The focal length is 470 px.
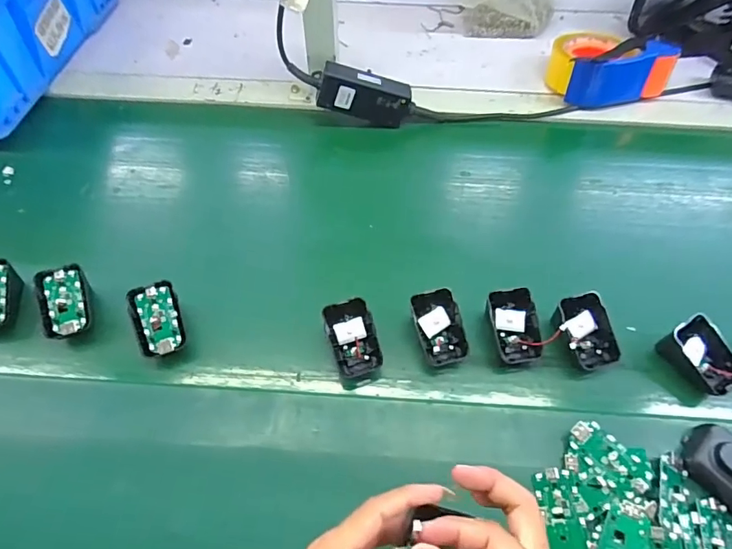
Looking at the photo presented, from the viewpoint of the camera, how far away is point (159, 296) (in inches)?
17.95

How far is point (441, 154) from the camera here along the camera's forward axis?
24.16 inches

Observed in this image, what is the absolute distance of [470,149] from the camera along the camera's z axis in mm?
620

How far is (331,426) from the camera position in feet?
1.366

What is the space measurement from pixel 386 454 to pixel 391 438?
1.4 cm

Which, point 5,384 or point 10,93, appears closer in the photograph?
point 5,384

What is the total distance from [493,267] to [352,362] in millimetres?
234

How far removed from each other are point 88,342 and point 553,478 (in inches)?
17.56

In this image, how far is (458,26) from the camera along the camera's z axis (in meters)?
0.777

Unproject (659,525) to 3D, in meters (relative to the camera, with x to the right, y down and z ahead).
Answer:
(0.225, 0.192, 0.363)

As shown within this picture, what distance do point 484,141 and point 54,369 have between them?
55.5 centimetres

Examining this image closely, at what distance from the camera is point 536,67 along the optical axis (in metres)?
0.727

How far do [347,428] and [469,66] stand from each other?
1.902 ft

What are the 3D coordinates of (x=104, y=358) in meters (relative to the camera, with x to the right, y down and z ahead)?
(-0.254, 0.082, 0.462)

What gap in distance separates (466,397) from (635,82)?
50.0 cm

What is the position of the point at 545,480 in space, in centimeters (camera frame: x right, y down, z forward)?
(14.7, 16.8, 38.8)

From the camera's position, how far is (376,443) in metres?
0.414

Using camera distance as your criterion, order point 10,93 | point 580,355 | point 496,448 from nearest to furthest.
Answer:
point 496,448, point 580,355, point 10,93

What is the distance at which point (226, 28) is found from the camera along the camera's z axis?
77.3 cm

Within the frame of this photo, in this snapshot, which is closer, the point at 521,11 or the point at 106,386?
the point at 106,386

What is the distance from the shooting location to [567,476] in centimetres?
38.5

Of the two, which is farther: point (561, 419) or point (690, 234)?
point (690, 234)

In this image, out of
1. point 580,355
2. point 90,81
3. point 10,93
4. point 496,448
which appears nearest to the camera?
point 496,448
